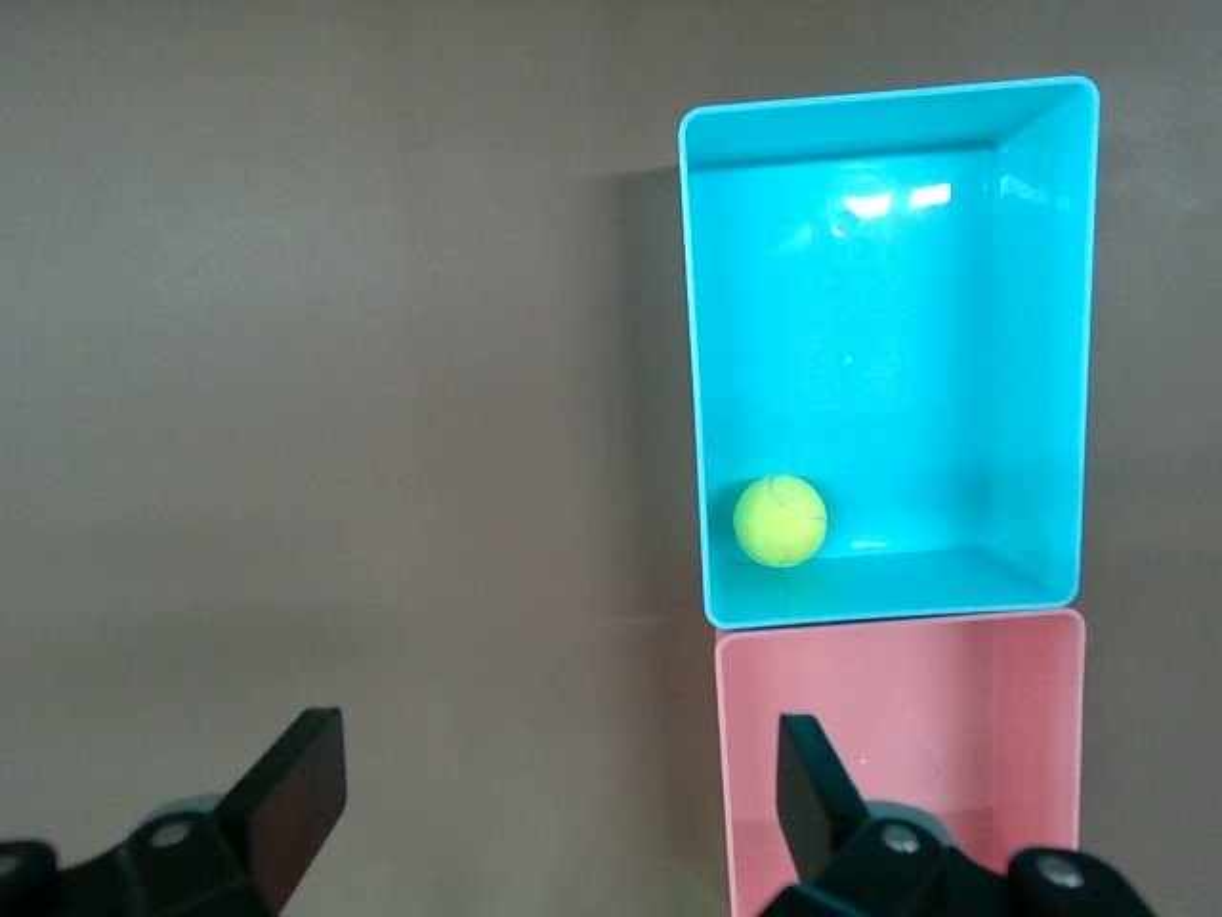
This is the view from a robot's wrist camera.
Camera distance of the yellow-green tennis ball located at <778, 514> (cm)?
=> 51.1cm.
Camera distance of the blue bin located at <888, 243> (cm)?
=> 53.3cm.
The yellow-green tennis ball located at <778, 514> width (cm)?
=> 6.3cm.
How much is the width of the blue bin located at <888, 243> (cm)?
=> 25.3cm.
